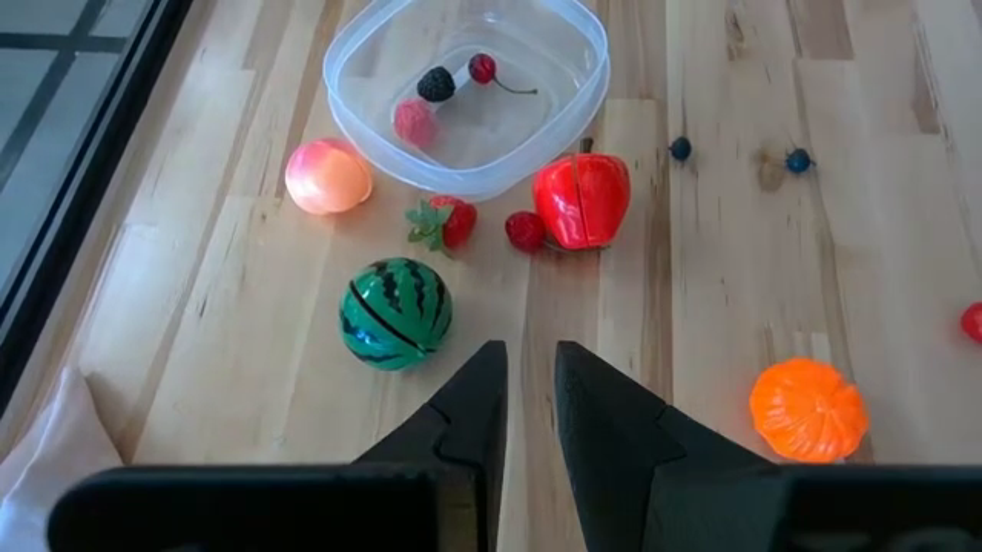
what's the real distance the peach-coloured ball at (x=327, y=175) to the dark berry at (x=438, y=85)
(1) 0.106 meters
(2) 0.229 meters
1
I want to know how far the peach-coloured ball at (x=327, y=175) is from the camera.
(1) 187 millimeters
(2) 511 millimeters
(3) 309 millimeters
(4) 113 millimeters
3
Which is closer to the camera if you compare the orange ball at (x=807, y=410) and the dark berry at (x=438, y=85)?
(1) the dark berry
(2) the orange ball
2
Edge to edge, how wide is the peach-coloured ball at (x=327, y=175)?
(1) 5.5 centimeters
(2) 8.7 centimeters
1
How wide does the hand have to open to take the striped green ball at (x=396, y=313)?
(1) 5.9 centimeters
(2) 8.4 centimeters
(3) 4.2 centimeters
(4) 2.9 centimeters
1
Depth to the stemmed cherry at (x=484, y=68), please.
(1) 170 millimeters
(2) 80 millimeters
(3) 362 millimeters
3
